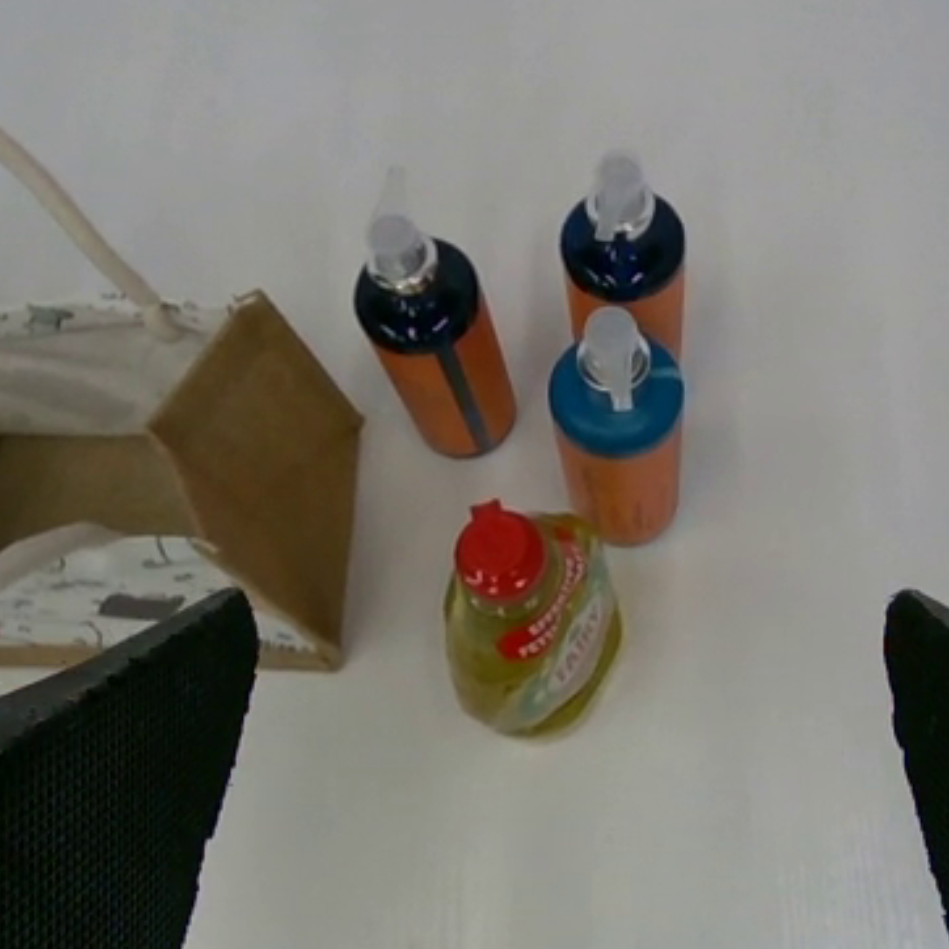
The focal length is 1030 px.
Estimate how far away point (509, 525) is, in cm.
32.9
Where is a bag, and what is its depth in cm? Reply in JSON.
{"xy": [27, 481], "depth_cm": 55.6}
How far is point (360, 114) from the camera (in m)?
0.651
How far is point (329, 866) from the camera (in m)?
0.484
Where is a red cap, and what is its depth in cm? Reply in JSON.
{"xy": [499, 546], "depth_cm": 32.8}
